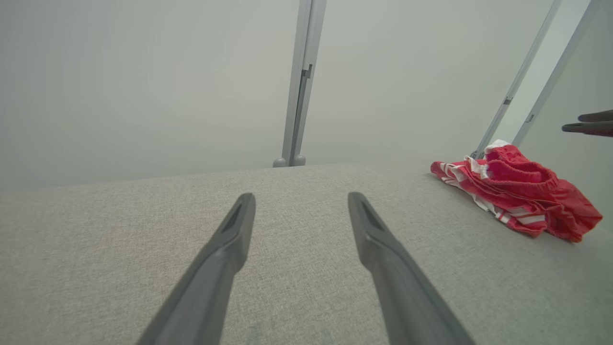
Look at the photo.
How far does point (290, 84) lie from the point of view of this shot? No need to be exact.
0.60 m.

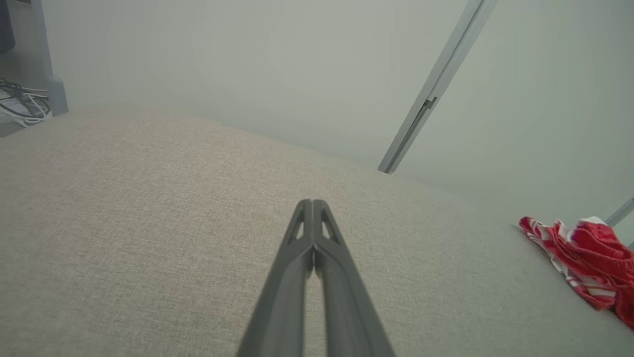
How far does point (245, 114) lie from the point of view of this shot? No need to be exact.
0.67 m.

